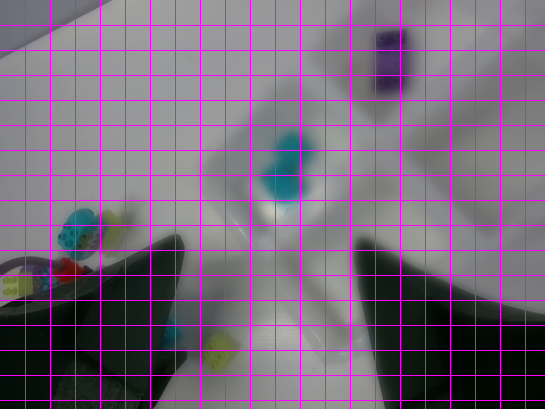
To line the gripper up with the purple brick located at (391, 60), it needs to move 0.115 metres to the right.
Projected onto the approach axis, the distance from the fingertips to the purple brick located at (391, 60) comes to 0.241 metres.
